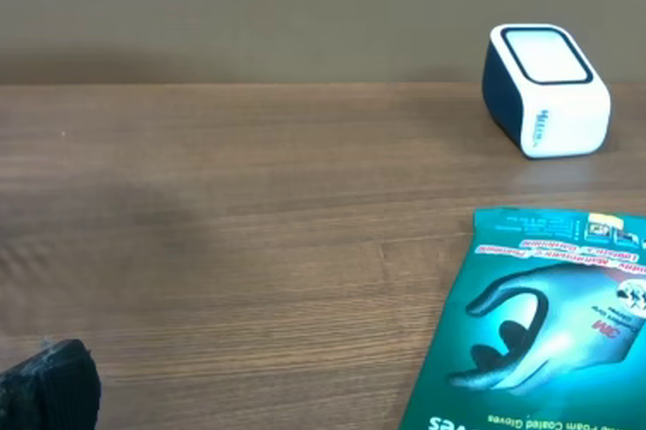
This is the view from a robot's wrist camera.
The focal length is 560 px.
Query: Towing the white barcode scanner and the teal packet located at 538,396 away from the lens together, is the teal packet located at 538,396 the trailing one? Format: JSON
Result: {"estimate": "yes"}
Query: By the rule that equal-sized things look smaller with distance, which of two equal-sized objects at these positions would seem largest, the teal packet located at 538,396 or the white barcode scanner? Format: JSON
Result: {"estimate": "the teal packet"}
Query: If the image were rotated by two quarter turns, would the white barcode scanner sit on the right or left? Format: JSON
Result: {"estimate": "left"}
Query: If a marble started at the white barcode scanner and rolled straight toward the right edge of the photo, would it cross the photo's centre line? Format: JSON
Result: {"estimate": "no"}
